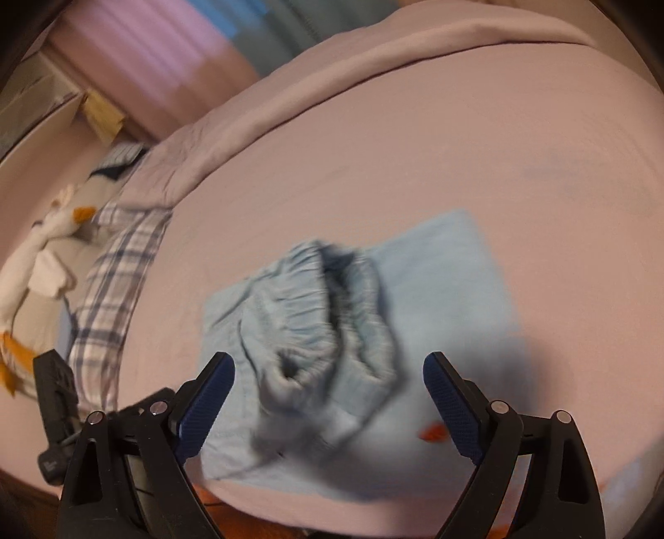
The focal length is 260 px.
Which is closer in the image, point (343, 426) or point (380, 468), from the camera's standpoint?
point (380, 468)

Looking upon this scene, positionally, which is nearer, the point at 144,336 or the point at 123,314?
the point at 144,336

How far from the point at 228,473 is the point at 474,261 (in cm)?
27.4

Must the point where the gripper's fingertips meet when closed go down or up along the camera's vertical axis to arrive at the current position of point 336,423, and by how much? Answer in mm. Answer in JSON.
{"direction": "down", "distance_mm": 55}

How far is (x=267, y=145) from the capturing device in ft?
1.723

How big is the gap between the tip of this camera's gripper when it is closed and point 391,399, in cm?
5.5

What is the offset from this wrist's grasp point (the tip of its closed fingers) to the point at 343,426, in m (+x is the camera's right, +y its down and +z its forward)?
(0.007, 0.056, 0.021)

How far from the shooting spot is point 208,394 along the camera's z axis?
0.081m

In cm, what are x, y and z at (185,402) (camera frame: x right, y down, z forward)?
(-4.9, 3.9, 6.9)

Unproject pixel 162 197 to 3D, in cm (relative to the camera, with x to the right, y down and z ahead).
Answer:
(-61.0, -32.2, 74.7)

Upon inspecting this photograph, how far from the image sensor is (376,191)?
0.801 ft

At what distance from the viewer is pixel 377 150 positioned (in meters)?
0.279

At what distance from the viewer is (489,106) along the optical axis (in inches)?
8.49

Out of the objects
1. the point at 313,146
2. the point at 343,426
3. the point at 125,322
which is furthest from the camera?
the point at 125,322

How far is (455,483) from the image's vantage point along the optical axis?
9.8cm

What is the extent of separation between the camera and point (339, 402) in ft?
0.494

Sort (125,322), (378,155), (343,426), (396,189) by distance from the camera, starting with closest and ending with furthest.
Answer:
(343,426) → (396,189) → (378,155) → (125,322)

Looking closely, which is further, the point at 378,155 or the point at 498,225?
the point at 378,155

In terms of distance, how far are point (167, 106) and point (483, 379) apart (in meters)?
1.825

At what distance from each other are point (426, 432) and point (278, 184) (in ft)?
1.224

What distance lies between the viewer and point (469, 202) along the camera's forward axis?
179mm

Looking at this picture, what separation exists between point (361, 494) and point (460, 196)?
236 mm

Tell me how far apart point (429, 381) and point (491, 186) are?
17.2cm

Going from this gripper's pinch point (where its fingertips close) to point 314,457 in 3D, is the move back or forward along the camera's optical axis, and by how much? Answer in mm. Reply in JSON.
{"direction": "forward", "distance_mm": 22}

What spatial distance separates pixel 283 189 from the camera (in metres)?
0.356

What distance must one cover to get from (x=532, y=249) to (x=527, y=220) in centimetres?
2.6

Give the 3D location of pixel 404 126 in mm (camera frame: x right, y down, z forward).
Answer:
(97, -208, 278)
